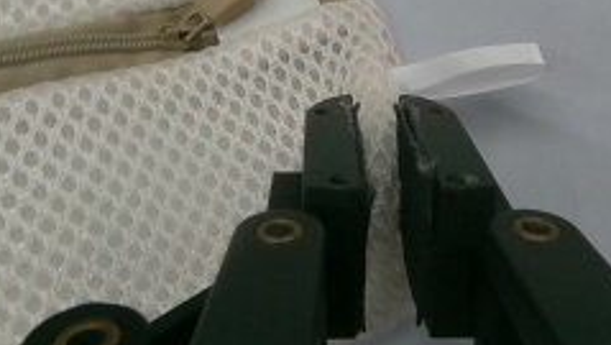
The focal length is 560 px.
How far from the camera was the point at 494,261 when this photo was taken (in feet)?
0.228

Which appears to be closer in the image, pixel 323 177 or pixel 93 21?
pixel 323 177

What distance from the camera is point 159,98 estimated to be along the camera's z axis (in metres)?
0.132

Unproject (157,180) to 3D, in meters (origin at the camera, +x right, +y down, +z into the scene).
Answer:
(-0.032, 0.001, 0.124)

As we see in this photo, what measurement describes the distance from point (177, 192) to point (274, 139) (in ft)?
0.084

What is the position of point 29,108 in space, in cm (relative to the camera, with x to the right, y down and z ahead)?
(-6.1, -1.4, 12.6)

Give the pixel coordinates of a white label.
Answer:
(474, 65)

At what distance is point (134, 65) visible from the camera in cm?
14.0

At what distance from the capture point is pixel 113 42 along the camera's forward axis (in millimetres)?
141

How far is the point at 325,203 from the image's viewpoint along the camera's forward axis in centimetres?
7.9

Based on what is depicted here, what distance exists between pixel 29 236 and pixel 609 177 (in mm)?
139

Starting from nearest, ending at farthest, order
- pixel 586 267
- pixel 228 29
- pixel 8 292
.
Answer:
pixel 586 267, pixel 8 292, pixel 228 29

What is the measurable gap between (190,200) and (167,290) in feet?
0.063

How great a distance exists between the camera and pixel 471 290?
0.080 meters

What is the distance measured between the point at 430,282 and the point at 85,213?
0.247 feet

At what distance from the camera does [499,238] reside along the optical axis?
69 millimetres

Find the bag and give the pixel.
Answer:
(382, 192)

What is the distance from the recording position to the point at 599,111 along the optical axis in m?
0.149

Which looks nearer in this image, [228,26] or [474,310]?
[474,310]
